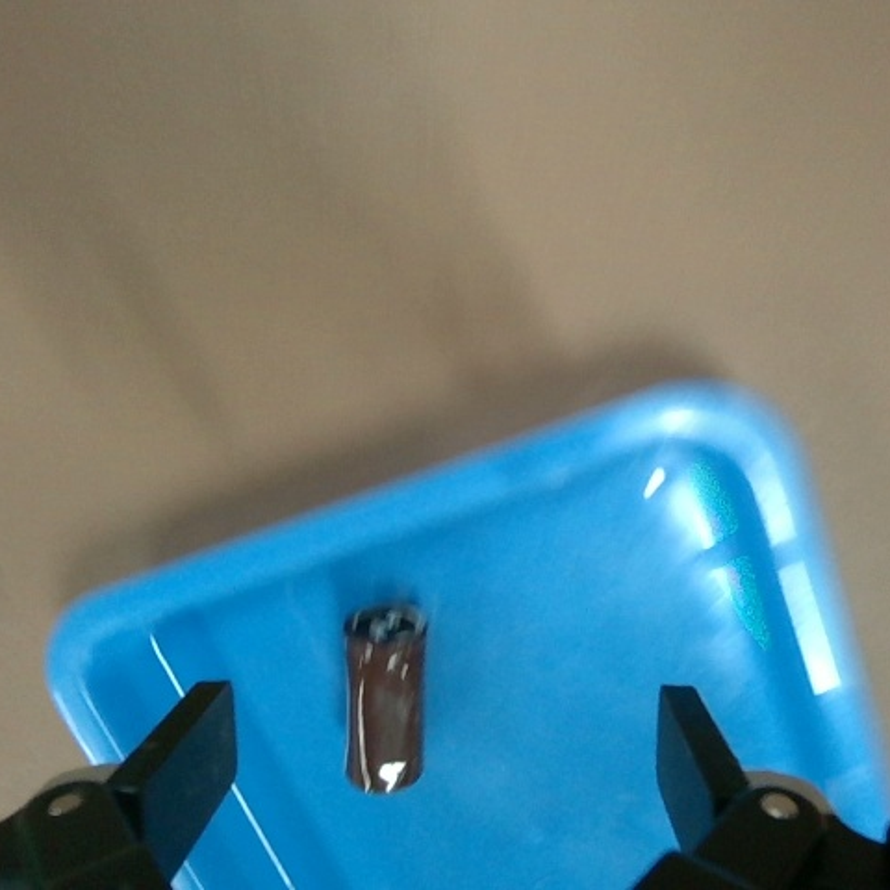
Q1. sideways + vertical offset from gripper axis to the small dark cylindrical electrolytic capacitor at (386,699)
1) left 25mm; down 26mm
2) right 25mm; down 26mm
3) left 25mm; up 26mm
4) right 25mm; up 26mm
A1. 1)

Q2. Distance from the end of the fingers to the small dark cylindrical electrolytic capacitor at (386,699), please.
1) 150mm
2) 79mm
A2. 2)

